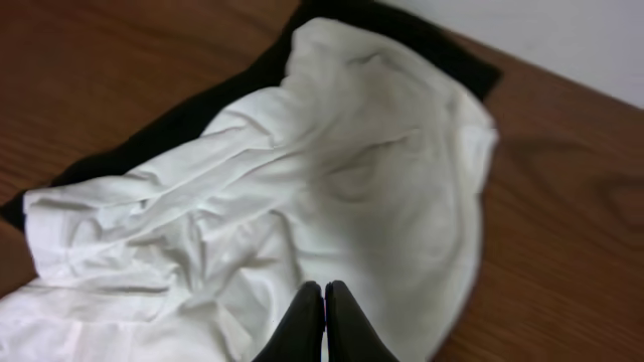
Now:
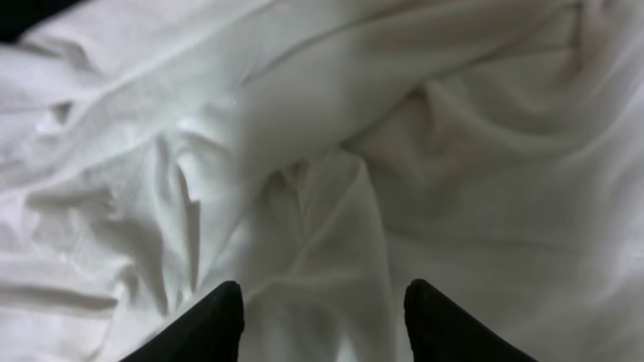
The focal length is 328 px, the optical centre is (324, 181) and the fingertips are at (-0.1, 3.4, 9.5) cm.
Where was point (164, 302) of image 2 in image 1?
[190, 287]
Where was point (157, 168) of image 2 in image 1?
[187, 226]
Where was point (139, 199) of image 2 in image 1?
[179, 240]
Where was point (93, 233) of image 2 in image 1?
[161, 254]
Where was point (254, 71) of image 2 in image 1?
[232, 181]
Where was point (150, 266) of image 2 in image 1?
[184, 269]
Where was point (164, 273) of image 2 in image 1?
[190, 273]
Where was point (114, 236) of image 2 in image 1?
[168, 255]
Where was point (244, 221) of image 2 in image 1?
[227, 249]
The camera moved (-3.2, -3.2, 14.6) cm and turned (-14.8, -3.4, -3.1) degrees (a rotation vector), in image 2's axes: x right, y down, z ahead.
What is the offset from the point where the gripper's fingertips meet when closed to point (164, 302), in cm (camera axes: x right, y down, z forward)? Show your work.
Match in image 1: (190, 287)
Lens distortion: small
With the camera's turn undone = (190, 287) rotated by (14.8, 3.4, 3.1) degrees = (215, 191)
Parallax in y = 191 − 302 = -111 px
Pixels from centre = 191 − 181 = 10 px
Depth = (focal length × move down − pixels from centre × move ahead) ÷ parallax = (328 × (-3.2) − 10 × 14.6) ÷ (-111) = (-1049.6 − 146) ÷ (-111) = -1195.6 ÷ (-111) = 10.8 cm
Right of the camera = (x − centre x) × depth ÷ focal length = (164 − 324) × 10.8 ÷ 328 = -5.3 cm
Down from the camera = (y − centre y) × depth ÷ focal length = (302 − 181) × 10.8 ÷ 328 = 4.0 cm
From the fingertips = (right, down, depth) − fingertips = (-5.3, 4.0, 10.8) − (-0.1, 3.4, 9.5) = (-5.2, 0.6, 1.3) cm
Would closing now pinch that exact spot? no
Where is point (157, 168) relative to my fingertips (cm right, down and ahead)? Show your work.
Match in image 1: (187, 226)
Lens distortion: small
With the camera's turn undone = (187, 226) rotated by (14.8, 3.4, 3.1) degrees = (209, 134)
Parallax in x = 209 − 157 = 52 px
Pixels from centre = 209 − 324 = -115 px
Depth = (focal length × move right − pixels from centre × move ahead) ÷ parallax = (328 × (-3.2) − (-115) × 14.6) ÷ 52 = (-1049.6 − (-1679)) ÷ 52 = 629.4 ÷ 52 = 12.1 cm
Right of the camera = (x − centre x) × depth ÷ focal length = (157 − 324) × 12.1 ÷ 328 = -6.2 cm
Down from the camera = (y − centre y) × depth ÷ focal length = (168 − 181) × 12.1 ÷ 328 = -0.5 cm
From the fingertips = (right, down, depth) − fingertips = (-6.2, -0.5, 12.1) − (-0.1, 3.4, 9.5) = (-6.1, -3.9, 2.6) cm
Would closing now pinch that exact spot? no
